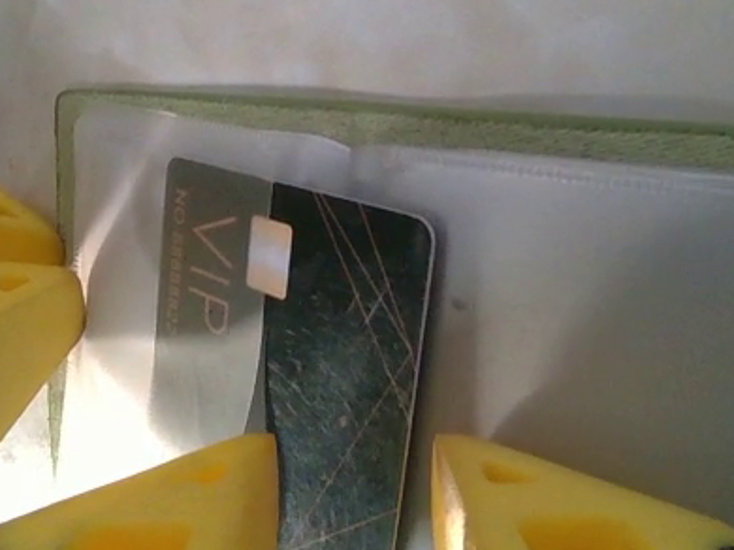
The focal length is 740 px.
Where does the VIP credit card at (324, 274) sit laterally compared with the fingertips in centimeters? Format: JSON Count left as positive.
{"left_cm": 0.5}
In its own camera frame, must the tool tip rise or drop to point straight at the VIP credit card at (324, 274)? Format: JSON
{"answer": "up"}
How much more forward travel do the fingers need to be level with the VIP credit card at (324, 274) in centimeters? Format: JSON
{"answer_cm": 2.9}
